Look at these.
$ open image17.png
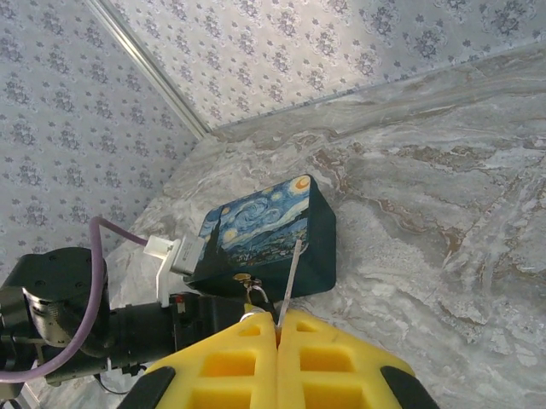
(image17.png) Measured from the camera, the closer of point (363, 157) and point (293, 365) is point (293, 365).
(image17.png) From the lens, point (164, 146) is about 37.0 inches away.
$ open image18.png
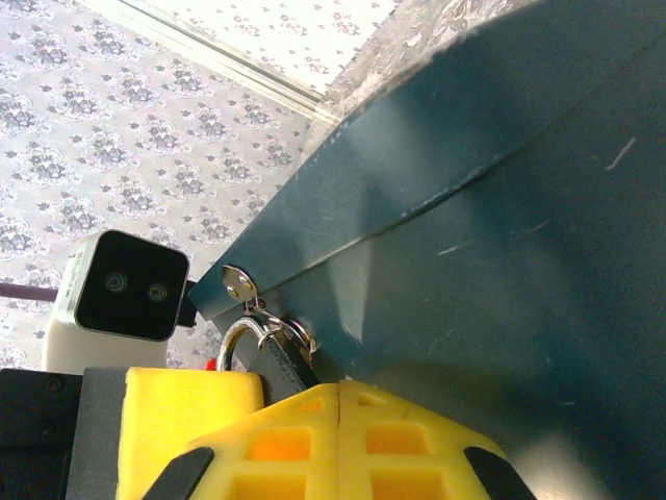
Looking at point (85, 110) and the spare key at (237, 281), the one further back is point (85, 110).
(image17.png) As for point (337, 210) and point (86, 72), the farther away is point (86, 72).
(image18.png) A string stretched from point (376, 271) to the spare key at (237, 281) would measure 2.2 inches.
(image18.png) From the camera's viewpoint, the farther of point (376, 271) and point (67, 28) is point (67, 28).
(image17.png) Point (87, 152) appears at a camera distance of 31.1 inches.
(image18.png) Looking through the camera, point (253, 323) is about 4.7 inches away.
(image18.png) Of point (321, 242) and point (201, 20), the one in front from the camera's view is point (321, 242).
